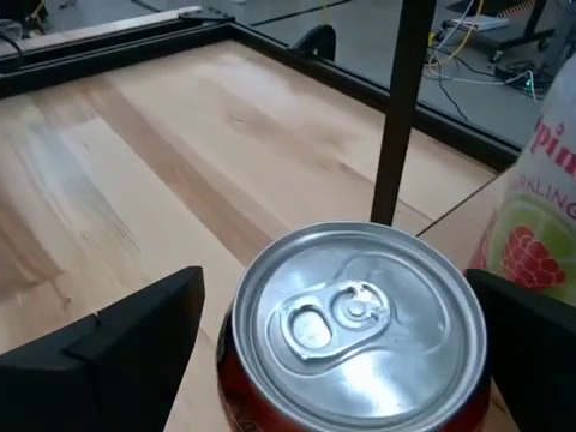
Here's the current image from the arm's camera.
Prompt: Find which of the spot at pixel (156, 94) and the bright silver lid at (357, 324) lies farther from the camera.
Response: the spot at pixel (156, 94)

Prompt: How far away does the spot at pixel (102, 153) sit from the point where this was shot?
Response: 35.2 cm

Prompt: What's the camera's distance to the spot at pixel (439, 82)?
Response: 246.4 cm

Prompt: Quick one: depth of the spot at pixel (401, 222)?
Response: 28.8 cm

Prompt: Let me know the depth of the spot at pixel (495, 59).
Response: 265.4 cm

